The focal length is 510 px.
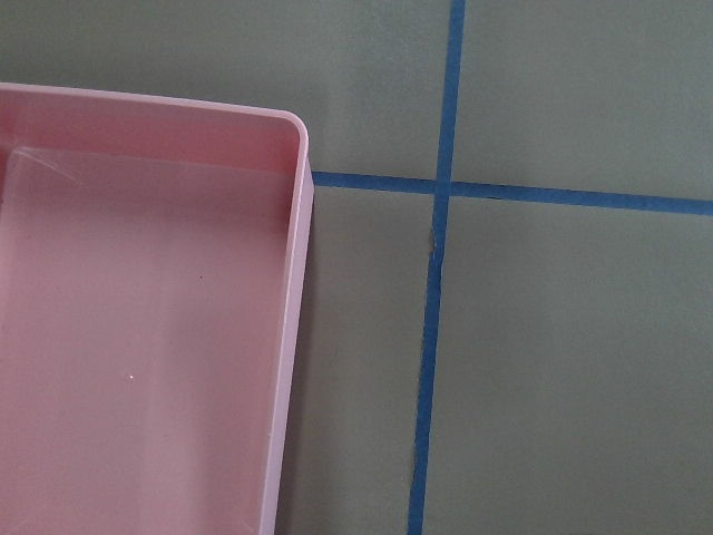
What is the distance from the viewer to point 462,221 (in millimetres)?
363

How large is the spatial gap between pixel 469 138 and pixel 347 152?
3.44 inches

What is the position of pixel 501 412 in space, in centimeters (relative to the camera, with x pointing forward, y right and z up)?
(35.7, 10.0, -10.2)

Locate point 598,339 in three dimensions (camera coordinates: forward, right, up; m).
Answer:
(0.356, 0.167, -0.051)

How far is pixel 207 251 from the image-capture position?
0.366 meters

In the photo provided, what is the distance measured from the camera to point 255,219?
1.200ft

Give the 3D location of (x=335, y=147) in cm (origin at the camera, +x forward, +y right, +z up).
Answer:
(36.9, -1.6, 8.5)

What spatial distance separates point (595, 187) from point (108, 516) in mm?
412

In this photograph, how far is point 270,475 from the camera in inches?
11.10

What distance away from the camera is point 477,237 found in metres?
0.362

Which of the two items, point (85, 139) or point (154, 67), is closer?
point (85, 139)

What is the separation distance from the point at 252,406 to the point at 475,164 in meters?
0.231

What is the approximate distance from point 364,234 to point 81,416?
238 mm

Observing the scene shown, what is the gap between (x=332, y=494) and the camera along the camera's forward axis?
0.358 m

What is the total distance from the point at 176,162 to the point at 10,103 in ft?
0.342

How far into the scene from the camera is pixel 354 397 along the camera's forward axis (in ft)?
1.184

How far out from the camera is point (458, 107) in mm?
367

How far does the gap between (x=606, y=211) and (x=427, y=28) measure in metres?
0.182

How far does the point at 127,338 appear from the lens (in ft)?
1.200
